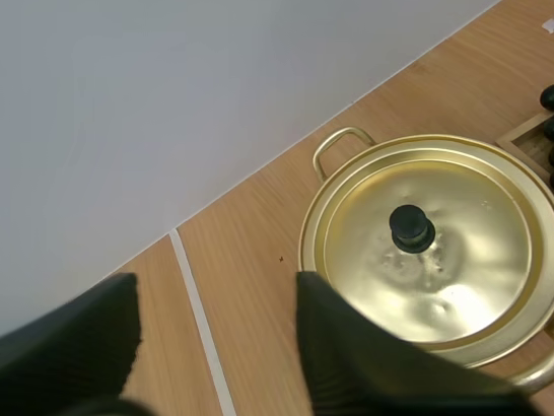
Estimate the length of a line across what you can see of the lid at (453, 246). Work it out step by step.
True size ~ 16.9 cm
Edge pixels: (336, 171), (553, 310)
Size in the image = sqrt((553 - 336)**2 + (310 - 171)**2) = 258 px
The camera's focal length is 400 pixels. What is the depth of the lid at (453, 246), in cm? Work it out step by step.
Depth = focal length * true size / size in the image = 400 * 16.9 / 258 = 26.2 cm
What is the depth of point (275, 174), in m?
0.457
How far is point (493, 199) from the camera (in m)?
0.263
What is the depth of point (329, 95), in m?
0.431
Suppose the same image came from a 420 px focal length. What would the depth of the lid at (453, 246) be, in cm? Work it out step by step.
Depth = focal length * true size / size in the image = 420 * 16.9 / 258 = 27.5 cm
